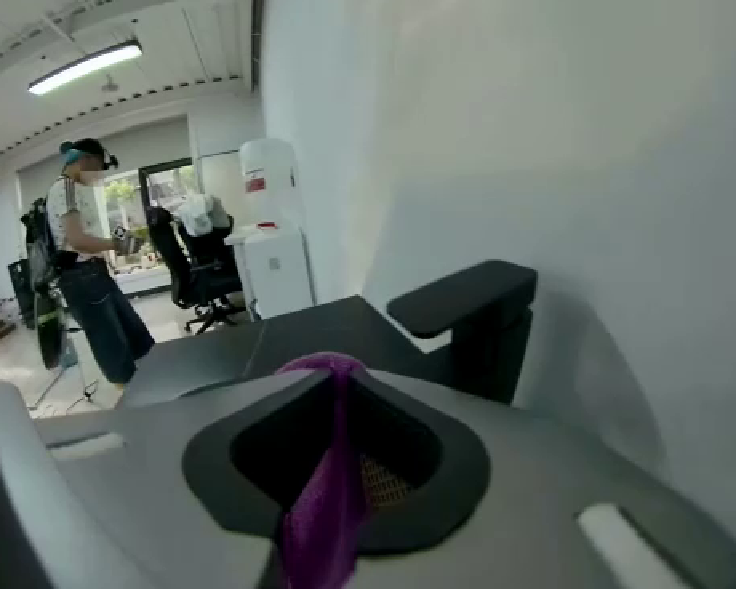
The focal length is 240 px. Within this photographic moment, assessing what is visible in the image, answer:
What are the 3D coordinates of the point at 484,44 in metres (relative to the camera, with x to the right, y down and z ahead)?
(0.102, -0.201, 0.125)

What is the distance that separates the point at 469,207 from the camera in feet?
0.709

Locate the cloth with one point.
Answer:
(317,495)

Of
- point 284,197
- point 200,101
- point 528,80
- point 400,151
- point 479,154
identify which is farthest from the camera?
point 200,101

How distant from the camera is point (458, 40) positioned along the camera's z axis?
0.142 m

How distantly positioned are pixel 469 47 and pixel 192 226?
2.231 meters

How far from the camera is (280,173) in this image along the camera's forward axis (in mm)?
1014

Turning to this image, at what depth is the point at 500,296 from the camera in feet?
0.455

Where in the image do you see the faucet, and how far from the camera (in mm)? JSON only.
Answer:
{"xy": [474, 312], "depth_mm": 133}

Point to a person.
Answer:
[92,268]

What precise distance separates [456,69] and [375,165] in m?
0.209

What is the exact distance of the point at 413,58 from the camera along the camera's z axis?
0.196 m

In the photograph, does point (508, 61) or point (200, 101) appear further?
point (200, 101)

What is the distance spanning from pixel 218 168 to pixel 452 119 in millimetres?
3719

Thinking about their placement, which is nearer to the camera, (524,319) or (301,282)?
(524,319)

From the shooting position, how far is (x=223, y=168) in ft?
9.101

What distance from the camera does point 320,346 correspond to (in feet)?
1.402

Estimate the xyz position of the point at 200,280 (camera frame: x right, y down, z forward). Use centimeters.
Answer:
(-138.1, -7.2, 175.8)

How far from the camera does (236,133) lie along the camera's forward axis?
103.83 inches

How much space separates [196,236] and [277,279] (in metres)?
1.183
